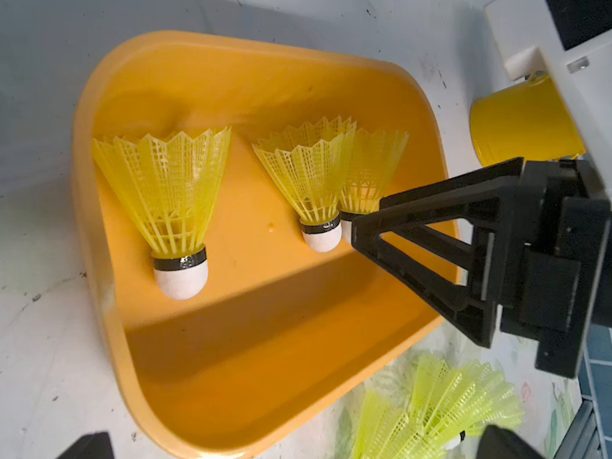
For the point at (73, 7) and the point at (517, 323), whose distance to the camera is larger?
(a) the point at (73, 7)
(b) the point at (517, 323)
(a) the point at (73, 7)
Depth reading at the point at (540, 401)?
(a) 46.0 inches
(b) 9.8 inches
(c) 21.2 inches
(c) 21.2 inches
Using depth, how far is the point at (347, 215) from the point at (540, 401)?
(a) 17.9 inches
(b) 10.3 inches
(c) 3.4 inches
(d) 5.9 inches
(a) 17.9 inches
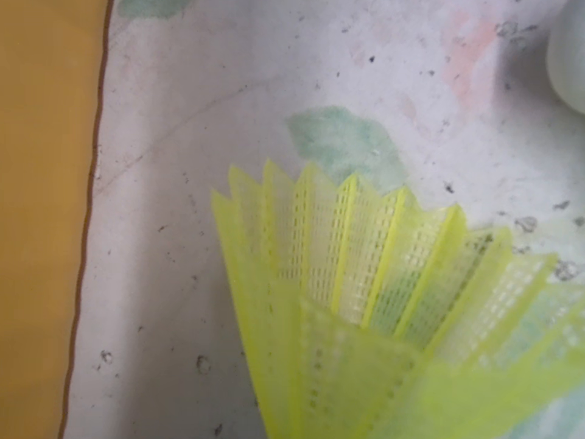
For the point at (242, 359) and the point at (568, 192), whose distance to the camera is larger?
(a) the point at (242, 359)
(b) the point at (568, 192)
(a) the point at (242, 359)
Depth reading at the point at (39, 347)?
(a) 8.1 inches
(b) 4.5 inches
(b) 4.5 inches
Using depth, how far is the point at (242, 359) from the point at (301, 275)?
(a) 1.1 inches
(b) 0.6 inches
(a) 1.1 inches
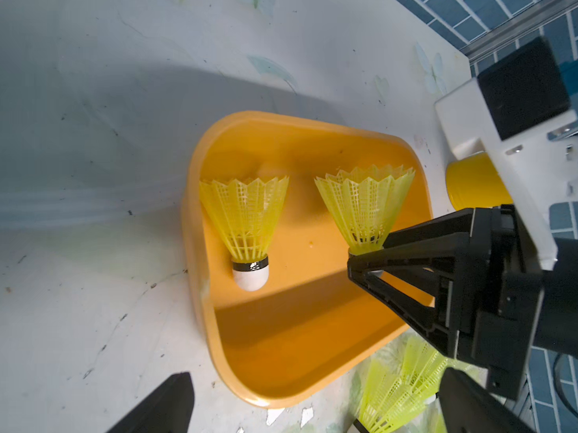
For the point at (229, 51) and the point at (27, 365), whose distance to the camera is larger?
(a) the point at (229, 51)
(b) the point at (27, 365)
(a) the point at (229, 51)
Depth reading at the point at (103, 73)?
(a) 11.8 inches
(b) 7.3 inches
(b) 7.3 inches
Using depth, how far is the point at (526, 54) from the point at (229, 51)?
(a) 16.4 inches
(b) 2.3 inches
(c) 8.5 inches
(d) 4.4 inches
(c) 8.5 inches
